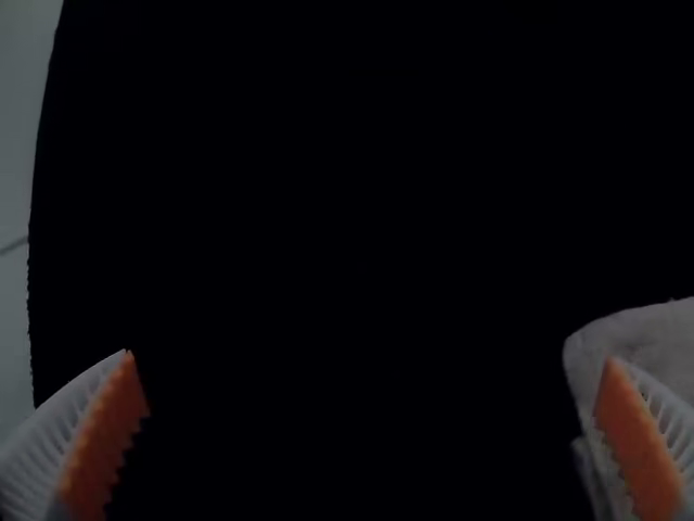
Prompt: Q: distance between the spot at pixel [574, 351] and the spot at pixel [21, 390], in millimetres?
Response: Around 264mm

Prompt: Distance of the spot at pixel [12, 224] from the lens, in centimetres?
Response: Around 29.6cm

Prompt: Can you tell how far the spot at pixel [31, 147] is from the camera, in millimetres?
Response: Around 316mm

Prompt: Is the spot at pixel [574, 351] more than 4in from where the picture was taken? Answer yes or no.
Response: Yes

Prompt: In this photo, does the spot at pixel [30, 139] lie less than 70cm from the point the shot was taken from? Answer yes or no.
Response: Yes

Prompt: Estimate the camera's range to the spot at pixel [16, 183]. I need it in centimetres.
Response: Around 30.7cm

